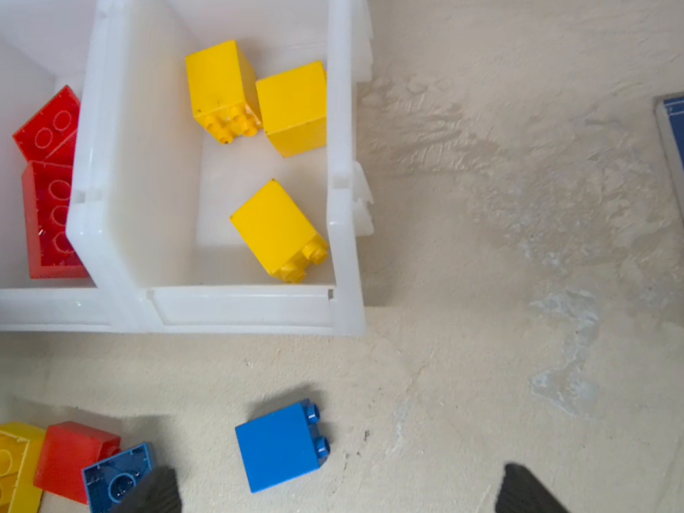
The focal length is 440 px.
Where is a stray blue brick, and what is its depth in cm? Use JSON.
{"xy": [283, 446], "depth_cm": 22.4}
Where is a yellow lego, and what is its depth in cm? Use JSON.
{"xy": [4, 498], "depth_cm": 24.5}
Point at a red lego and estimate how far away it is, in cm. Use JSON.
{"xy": [79, 446], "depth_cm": 24.7}
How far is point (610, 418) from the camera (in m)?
0.21
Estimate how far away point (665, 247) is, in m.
0.22
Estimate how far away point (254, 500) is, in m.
0.24
